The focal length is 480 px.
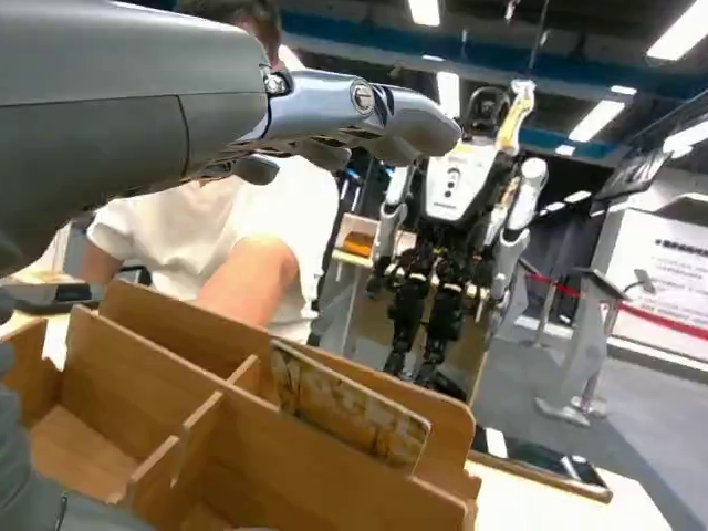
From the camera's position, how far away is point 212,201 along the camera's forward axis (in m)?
0.869

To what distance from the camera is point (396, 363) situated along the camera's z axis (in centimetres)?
235.4

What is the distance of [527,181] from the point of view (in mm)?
1984

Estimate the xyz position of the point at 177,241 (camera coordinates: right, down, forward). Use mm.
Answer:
(-342, -46, 912)

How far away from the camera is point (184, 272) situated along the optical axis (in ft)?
3.001

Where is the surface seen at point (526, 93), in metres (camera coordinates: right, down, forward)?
(0.700, -0.704, 2.001)

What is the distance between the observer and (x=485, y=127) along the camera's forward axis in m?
2.127

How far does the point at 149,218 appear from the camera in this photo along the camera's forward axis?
936 mm

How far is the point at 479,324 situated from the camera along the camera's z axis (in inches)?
90.88

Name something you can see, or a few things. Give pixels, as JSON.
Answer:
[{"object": "box", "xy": [193, 443]}, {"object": "card", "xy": [347, 407]}]

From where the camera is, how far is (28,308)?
53.0 cm
